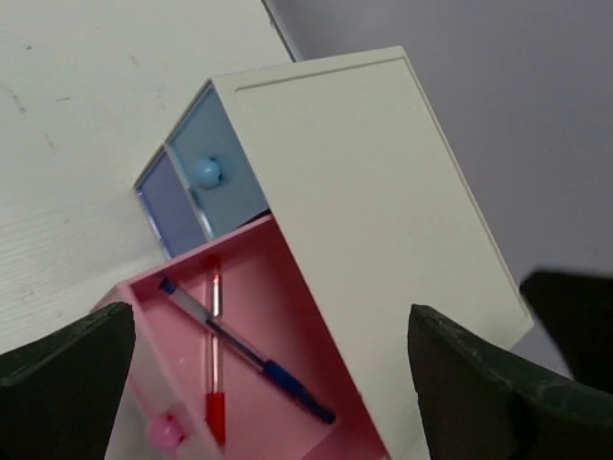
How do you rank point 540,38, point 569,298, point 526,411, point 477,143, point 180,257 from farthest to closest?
point 477,143
point 540,38
point 180,257
point 569,298
point 526,411

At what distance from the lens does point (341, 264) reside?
0.28 metres

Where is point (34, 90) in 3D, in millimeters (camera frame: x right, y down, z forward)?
(-206, -106, 369)

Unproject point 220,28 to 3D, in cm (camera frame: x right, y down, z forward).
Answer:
(-8.4, -19.7, 49.1)

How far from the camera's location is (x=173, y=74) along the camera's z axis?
44.4 cm

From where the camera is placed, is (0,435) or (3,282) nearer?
(0,435)

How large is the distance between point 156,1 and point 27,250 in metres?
0.26

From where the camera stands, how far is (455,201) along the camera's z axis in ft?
1.17

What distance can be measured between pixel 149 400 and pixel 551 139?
390mm

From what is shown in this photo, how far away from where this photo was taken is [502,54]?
446mm

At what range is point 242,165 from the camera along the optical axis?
27.2 centimetres

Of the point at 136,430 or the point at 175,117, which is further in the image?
the point at 175,117

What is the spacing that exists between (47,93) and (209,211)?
6.85 inches

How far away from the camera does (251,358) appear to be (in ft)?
1.00

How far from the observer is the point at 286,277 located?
0.34 meters

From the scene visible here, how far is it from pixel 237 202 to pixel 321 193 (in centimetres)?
4.9

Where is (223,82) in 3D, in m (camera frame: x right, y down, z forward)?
(-0.045, -0.079, 0.269)

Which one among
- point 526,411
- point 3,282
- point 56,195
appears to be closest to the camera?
point 526,411

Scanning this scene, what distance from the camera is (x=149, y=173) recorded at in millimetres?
362

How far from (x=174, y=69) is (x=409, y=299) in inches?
11.68

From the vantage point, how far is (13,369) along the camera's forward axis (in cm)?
8.9

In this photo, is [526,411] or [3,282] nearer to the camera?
[526,411]

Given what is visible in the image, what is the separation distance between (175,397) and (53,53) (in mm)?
309
